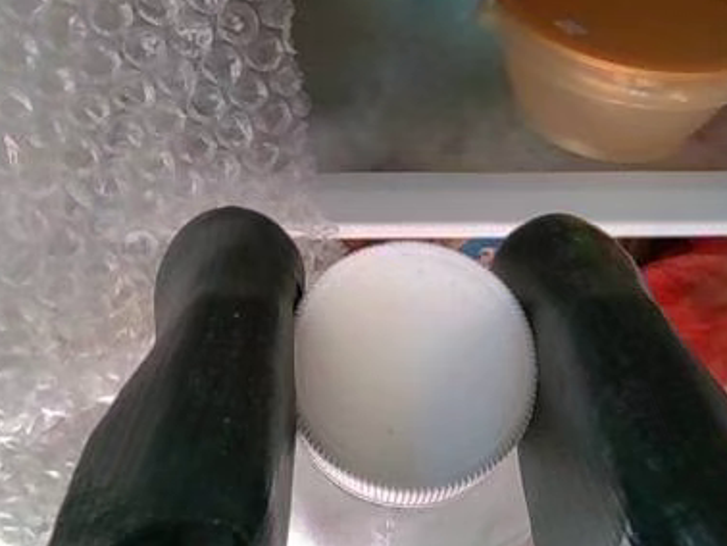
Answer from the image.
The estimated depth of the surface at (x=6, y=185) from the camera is 15.4 cm.
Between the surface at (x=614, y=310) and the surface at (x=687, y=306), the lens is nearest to the surface at (x=614, y=310).
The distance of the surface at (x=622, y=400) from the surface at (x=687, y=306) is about 42.4 cm.
